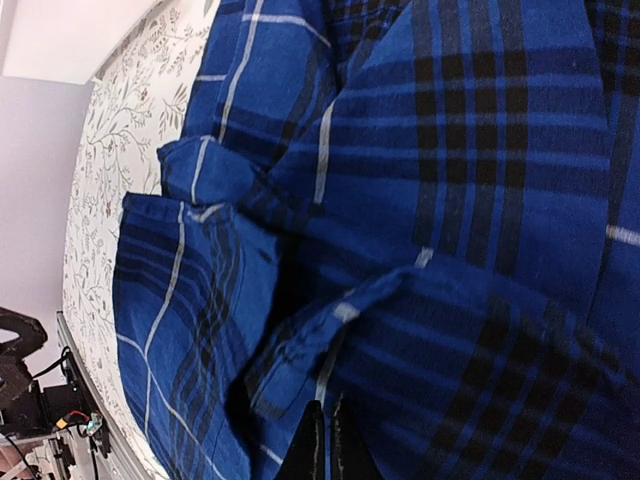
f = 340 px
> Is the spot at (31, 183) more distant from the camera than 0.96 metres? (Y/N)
N
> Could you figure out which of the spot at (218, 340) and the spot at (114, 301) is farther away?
spot at (114, 301)
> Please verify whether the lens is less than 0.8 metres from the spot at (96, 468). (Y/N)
Y
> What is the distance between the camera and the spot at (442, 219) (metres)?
0.097
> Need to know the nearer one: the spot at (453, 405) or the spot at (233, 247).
spot at (453, 405)
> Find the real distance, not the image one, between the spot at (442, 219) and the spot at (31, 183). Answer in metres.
0.618
